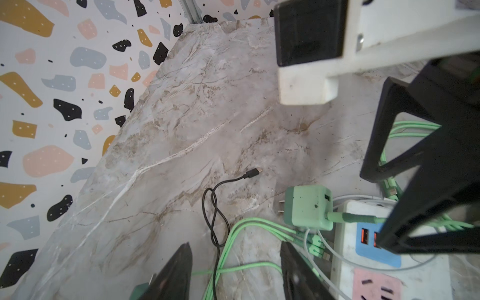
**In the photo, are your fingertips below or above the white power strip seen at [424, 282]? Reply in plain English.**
In the photo, the fingertips are above the white power strip seen at [424, 282].

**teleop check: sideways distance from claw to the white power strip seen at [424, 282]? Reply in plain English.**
Should be 15.2cm to the right.

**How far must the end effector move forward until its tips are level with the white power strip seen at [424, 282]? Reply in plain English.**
Roughly 1.5cm ahead of the tips.

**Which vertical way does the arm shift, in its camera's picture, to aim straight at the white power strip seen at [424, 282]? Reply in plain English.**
Shift down.

